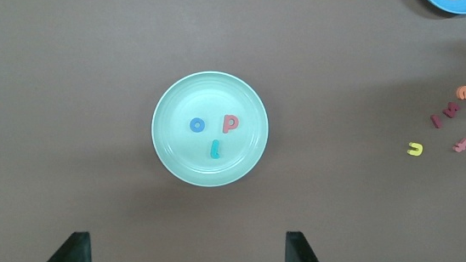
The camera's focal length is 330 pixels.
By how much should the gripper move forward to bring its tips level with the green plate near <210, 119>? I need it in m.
0.417 m
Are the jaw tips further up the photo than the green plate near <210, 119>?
no
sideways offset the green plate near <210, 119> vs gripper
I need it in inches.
0.4 in right
